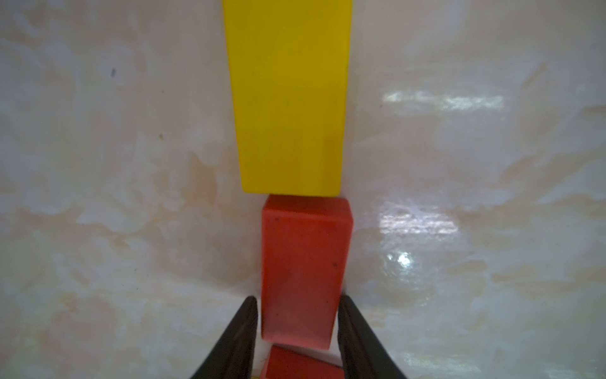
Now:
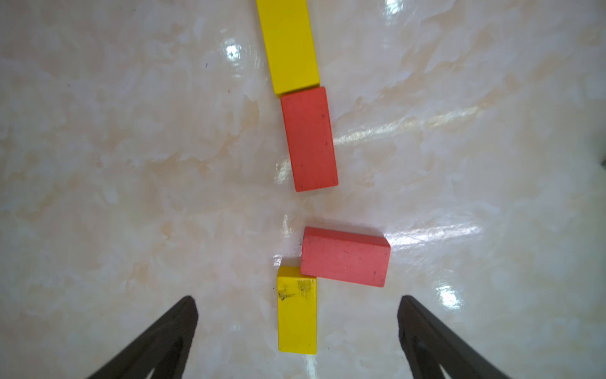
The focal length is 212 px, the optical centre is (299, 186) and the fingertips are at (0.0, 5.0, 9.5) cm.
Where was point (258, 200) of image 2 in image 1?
[207, 301]
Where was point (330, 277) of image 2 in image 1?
out of view
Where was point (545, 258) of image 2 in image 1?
out of view
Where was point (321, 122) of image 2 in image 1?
[328, 271]
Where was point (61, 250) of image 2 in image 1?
out of view
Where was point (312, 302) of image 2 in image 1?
out of view
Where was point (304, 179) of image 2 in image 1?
[278, 330]
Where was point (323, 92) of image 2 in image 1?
[346, 230]
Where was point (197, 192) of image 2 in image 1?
[110, 270]
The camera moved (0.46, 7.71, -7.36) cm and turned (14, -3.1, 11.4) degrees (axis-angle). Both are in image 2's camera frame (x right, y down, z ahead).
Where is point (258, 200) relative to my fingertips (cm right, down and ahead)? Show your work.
Match in image 1: (207, 301)
Lens distortion: small
Corrected for the turn = (207, 301) rotated by (-14, 3.1, -11.4) degrees = (238, 395)
Shift in y = 395 - 200 = 195 px
Pixels from centre = 395 - 186 = 209 px
Depth = (focal length * move down - pixels from centre * move ahead) / shift = (212 * 7.71 - 209 * (-7.36)) / 195 = (1634.52 - (-1538.24)) / 195 = 3172.76 / 195 = 16.3 cm
Right of the camera = (x - centre x) * depth / focal length = (258 - 299) * 16.3 / 212 = -3.2 cm
Down from the camera = (y - centre y) * depth / focal length = (200 - 186) * 16.3 / 212 = 1.1 cm
From the fingertips = (right, down, depth) - fingertips = (-3.2, 1.1, 16.3) - (0.0, 5.0, 9.5) = (-3.2, -3.9, 6.8) cm
If I closed now, would that point be between the fingertips? no
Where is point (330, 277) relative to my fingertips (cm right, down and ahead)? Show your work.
Match in image 1: out of view, so can't triangulate
Depth by eye: about 15.6 cm
Right of the camera: about 2.3 cm
Down from the camera: about 6.3 cm
From the fingertips = (right, down, depth) - fingertips = (2.3, 6.3, 15.6) - (0.0, 5.0, 9.5) = (2.3, 1.3, 6.1) cm
If I closed now, would that point be between the fingertips? no
